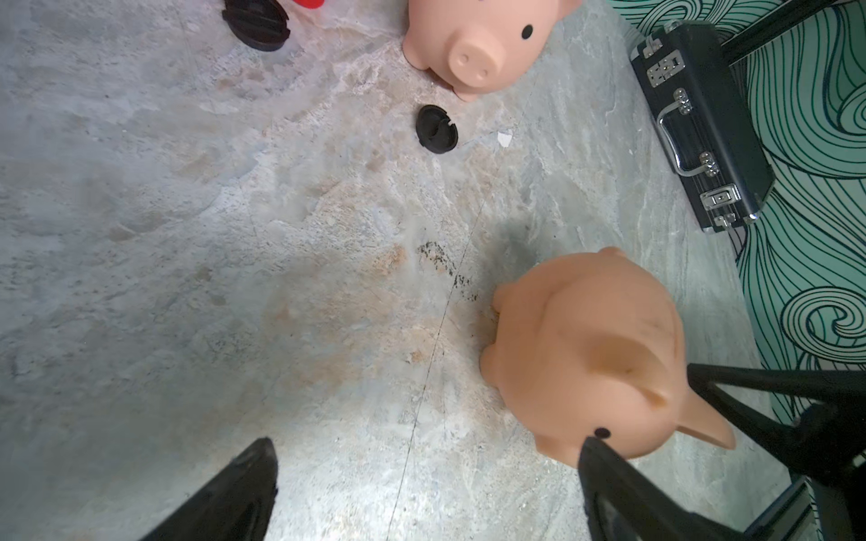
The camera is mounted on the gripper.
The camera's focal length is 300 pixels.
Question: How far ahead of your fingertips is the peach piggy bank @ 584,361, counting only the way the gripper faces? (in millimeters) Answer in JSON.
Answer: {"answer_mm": 52}

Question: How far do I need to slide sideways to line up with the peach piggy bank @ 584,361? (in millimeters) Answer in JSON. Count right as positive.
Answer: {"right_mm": 77}

